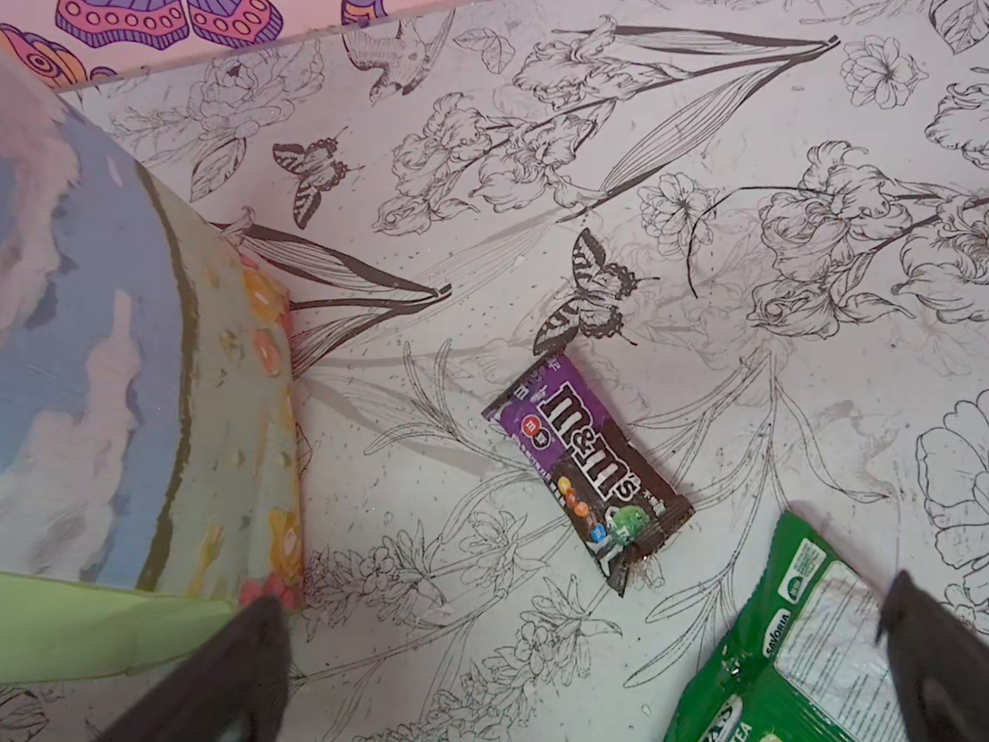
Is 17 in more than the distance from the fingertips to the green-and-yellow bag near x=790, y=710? Yes.
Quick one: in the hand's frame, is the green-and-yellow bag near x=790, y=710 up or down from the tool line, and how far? 7.1 in down.
